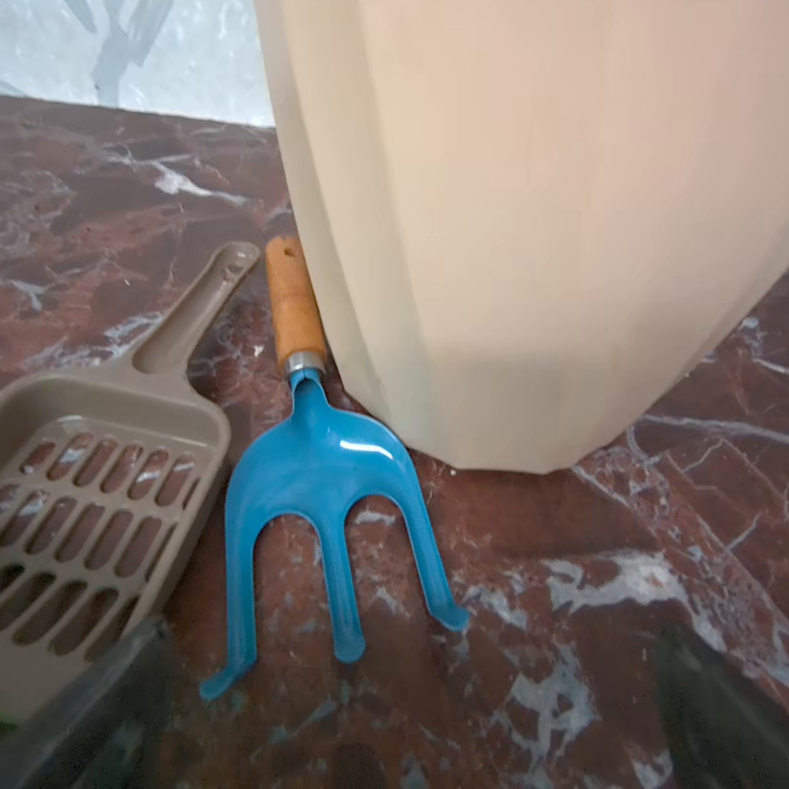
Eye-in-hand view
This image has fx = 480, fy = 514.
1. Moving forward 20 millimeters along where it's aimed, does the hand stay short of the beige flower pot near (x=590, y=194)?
Yes.
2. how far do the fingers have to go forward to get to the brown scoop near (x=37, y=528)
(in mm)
~61 millimeters.
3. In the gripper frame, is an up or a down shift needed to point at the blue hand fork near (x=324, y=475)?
Down.
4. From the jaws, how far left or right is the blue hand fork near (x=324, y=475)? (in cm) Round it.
3 centimeters to the left.
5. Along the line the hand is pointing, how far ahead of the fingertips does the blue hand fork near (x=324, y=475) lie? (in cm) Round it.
~8 centimeters.
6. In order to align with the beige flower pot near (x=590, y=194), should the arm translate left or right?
Right.
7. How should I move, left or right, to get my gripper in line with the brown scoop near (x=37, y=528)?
Left.
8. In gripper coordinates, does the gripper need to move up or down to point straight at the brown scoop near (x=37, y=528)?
Down.
